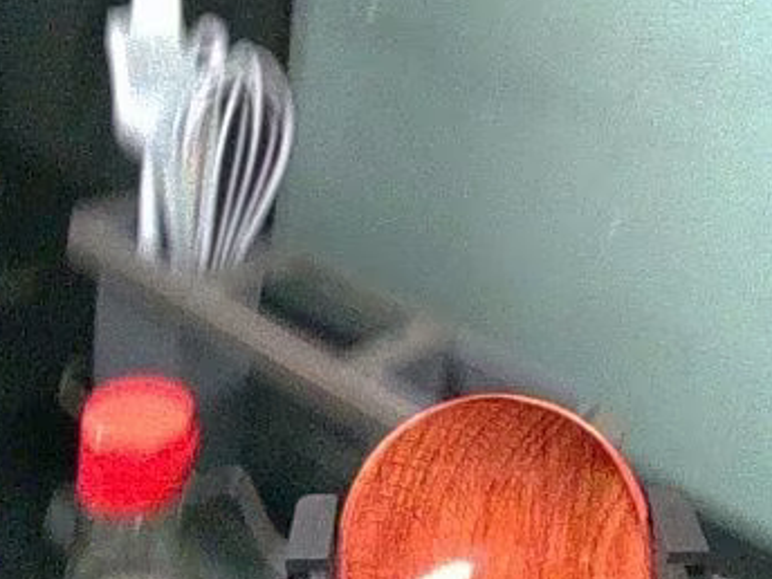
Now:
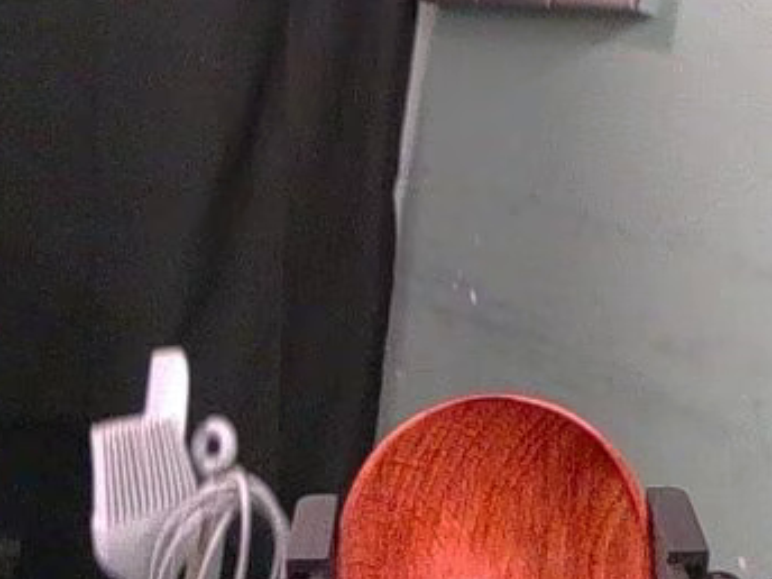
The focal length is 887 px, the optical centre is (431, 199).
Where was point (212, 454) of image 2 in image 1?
[208, 45]
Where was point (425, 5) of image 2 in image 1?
out of view
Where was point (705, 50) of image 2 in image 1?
out of view
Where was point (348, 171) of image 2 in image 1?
out of view
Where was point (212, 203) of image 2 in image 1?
out of view
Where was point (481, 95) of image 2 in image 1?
out of view
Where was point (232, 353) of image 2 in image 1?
hidden
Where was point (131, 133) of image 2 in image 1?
out of view
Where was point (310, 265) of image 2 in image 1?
out of view
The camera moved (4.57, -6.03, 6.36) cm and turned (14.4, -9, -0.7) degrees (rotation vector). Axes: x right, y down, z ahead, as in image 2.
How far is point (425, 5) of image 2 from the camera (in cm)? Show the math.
In image 1: out of view, so can't triangulate
Depth ~ 93.5 cm
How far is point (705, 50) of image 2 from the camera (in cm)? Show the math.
In image 1: out of view, so can't triangulate
Depth ~ 74.1 cm
